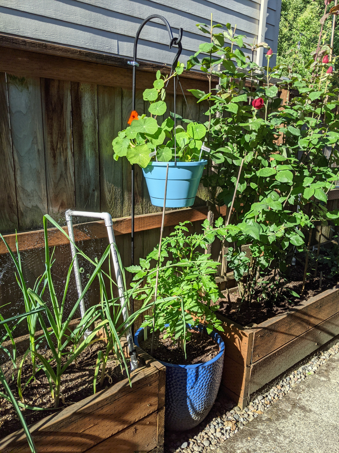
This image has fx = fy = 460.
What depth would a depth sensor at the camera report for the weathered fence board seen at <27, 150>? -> 2.14m
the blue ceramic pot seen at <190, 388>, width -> 0.48m
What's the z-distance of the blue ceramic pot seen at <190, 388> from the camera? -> 2.22m
